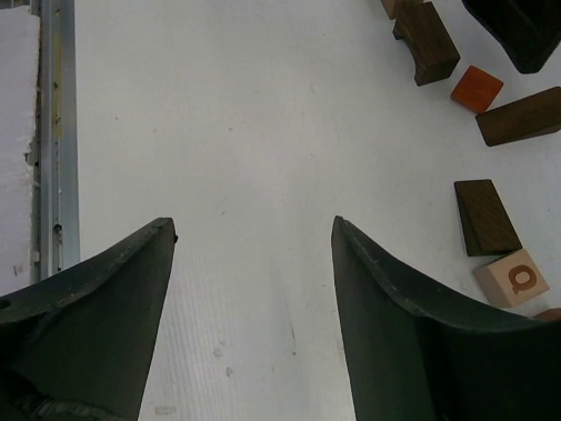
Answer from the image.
> Compute the depth of the tan block at column 512, row 280 in camera coordinates.
1) 11.4 inches
2) 23.1 inches
1
> Ignore everything else; how wide is the tan block at column 512, row 280?
1) 0.7 inches
2) 0.3 inches
3) 1.5 inches
3
